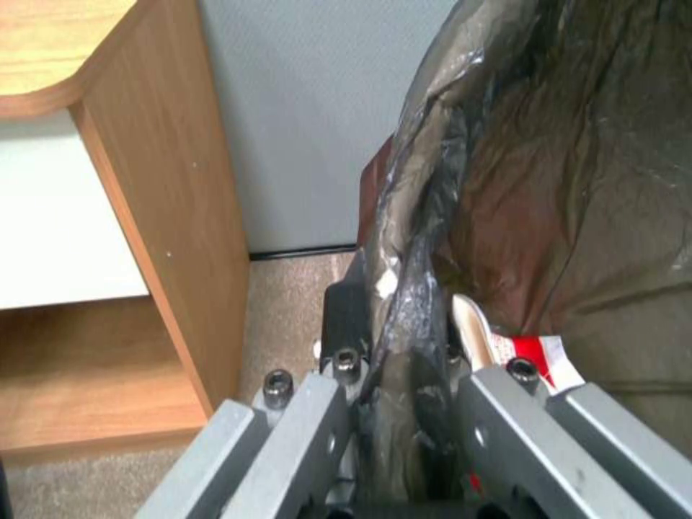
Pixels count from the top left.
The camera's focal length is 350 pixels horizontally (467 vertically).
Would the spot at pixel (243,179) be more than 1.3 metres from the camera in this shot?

No.

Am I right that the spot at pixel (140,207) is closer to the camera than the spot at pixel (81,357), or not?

Yes.

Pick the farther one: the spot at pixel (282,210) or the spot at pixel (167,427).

The spot at pixel (282,210).

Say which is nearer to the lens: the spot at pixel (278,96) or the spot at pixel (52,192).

The spot at pixel (52,192).

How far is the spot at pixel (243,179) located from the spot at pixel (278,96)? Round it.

0.15 metres.

